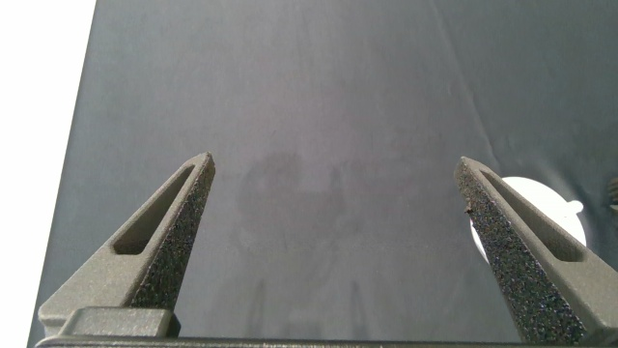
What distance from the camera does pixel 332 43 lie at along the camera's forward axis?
1.688 feet

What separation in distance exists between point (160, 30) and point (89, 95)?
0.155 m

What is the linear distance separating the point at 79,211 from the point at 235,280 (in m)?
0.217

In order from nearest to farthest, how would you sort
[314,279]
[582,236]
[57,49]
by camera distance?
1. [314,279]
2. [582,236]
3. [57,49]

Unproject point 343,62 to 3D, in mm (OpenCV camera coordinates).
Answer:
(55, -178, 500)

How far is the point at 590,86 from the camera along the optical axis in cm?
49.5

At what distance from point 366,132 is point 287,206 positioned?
0.511 feet

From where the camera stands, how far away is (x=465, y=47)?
0.521m

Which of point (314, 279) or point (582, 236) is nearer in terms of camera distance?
point (314, 279)

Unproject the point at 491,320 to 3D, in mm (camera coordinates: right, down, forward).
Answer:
(208, 167, 353)

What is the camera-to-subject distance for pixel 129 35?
1.668 feet

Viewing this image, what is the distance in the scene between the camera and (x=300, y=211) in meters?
0.400

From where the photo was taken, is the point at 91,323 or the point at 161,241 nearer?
the point at 91,323

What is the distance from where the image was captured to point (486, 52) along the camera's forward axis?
0.518 m

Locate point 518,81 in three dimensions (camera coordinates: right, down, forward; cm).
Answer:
(33.4, -14.7, 49.5)

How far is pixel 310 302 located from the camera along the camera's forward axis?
357mm

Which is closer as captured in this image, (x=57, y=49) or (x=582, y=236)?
(x=582, y=236)

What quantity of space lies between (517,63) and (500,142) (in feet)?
0.539

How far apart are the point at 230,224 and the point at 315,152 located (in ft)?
0.486

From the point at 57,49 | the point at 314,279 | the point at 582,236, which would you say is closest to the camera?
the point at 314,279

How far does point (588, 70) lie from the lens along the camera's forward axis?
50.8 cm

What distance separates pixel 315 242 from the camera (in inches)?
15.14

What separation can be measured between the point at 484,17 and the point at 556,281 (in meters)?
0.619
